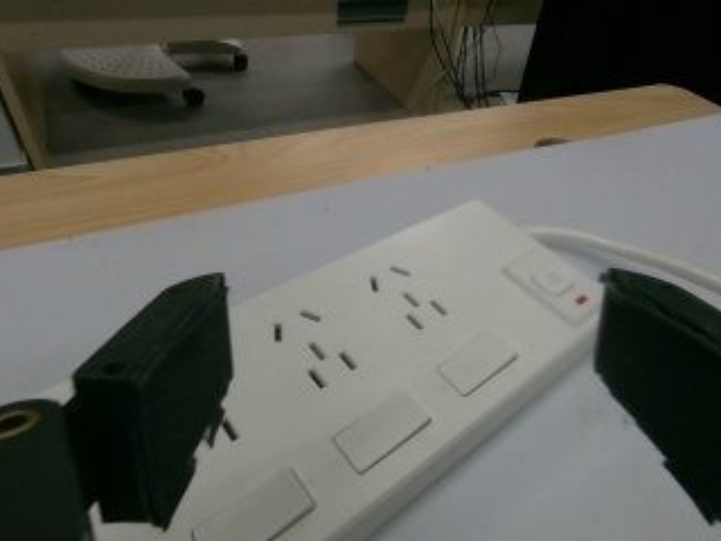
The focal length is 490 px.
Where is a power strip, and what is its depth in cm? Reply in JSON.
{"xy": [399, 348], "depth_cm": 17.3}
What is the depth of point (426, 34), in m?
1.515
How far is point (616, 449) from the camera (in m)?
0.181
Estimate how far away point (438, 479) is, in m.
0.165
